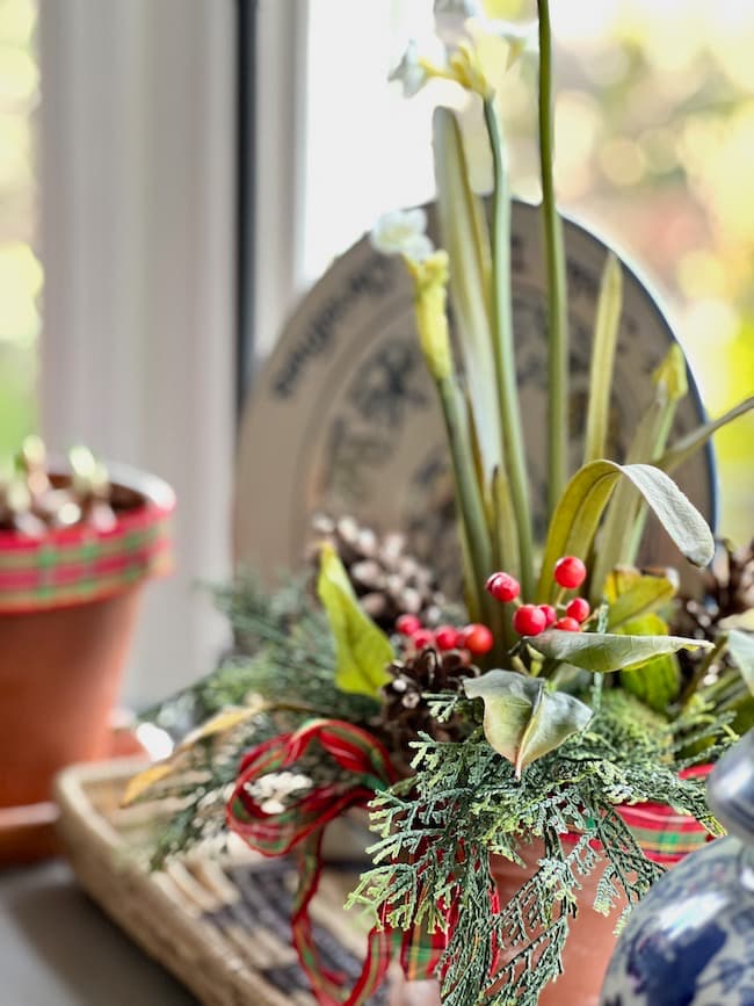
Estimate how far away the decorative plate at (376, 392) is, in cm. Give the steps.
Endpoints: (248, 398), (651, 398)
True span ≈ 23.6 cm
Span in pixels = 651 - 248 = 403 px
Focal length ≈ 1370 px
Distance from the camera = focal length * true span / span in pixels = 1370 * 23.6 / 403 = 80.2 cm
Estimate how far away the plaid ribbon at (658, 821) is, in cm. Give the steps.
Endpoints: (622, 819), (712, 767)
True span ≈ 3.6 cm
Span in pixels = sqrt((712 - 622)^2 + (819 - 767)^2) = 104 px
Distance from the camera = focal length * true span / span in pixels = 1370 * 3.6 / 104 = 47.4 cm
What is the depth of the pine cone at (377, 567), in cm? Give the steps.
Endpoints: (320, 514), (437, 625)
True span ≈ 7.8 cm
Span in pixels = sqrt((437 - 320)^2 + (625 - 514)^2) = 161 px
Distance from the camera = focal length * true span / span in pixels = 1370 * 7.8 / 161 = 66.4 cm
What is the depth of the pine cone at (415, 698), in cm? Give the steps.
Endpoints: (405, 656), (405, 769)
True span ≈ 4.2 cm
Span in pixels = 769 - 656 = 113 px
Distance from the camera = focal length * true span / span in pixels = 1370 * 4.2 / 113 = 50.9 cm
